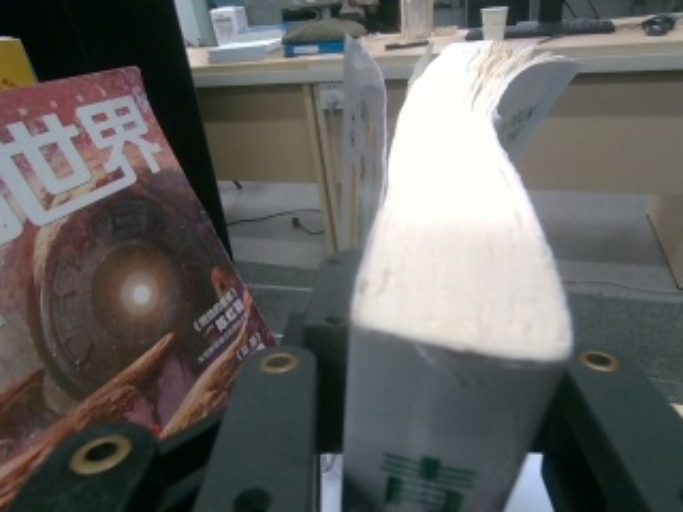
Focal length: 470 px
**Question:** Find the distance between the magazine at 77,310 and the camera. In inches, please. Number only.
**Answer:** 8.3

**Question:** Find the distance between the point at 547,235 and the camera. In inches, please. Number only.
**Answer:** 71.0

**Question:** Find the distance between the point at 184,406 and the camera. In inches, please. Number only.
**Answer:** 9.9

